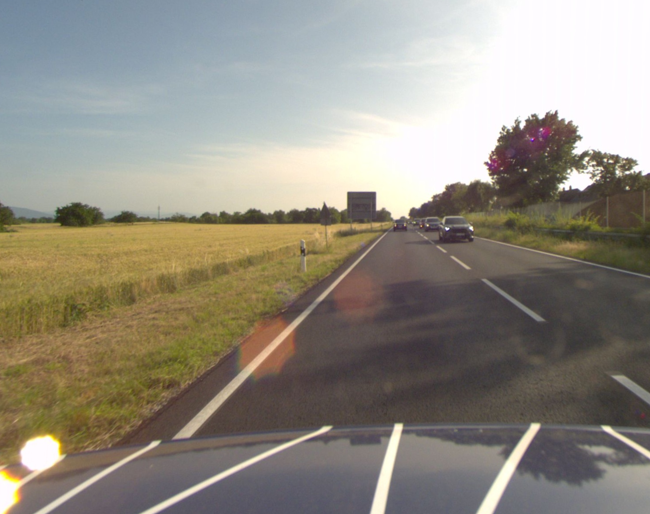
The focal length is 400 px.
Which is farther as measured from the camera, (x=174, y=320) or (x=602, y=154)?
(x=602, y=154)

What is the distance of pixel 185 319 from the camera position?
7833mm

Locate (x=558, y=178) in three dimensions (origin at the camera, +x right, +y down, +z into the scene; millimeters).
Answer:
(38301, -12672, 59291)

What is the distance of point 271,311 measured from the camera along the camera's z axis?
7964 millimetres

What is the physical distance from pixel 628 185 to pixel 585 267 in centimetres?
3664

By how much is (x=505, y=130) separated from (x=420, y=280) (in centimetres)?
6826

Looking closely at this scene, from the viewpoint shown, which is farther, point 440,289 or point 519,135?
point 519,135

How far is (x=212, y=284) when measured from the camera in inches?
548

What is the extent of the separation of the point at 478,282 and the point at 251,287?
577 centimetres

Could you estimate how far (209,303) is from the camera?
29.9 feet

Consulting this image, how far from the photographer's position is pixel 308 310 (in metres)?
7.89

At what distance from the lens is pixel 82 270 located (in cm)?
1686

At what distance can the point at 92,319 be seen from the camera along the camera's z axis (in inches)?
386

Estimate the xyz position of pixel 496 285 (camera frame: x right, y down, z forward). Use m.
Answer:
(4.11, 0.68, 9.08)

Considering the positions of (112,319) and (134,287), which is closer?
(112,319)

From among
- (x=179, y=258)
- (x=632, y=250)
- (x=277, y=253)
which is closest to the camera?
(x=632, y=250)

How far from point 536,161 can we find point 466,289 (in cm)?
6215

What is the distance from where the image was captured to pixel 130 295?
11370 mm

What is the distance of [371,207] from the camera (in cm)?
4864

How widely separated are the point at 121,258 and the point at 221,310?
51.9 feet

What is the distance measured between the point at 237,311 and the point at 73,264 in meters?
14.2

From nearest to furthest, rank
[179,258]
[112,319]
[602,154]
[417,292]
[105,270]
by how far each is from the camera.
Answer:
1. [417,292]
2. [112,319]
3. [105,270]
4. [179,258]
5. [602,154]

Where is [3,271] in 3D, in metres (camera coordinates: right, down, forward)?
(-10.58, 0.37, 16.19)
